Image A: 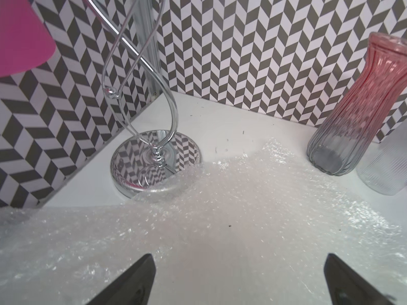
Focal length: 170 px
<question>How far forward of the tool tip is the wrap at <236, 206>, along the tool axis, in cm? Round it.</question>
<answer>~15 centimeters</answer>
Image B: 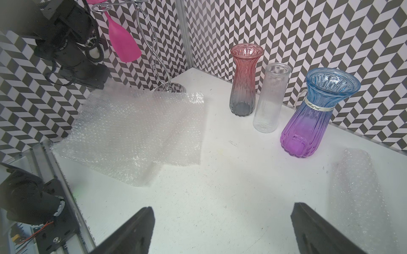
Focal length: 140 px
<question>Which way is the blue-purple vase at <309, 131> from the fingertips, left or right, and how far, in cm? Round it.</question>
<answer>25 centimeters to the right</answer>
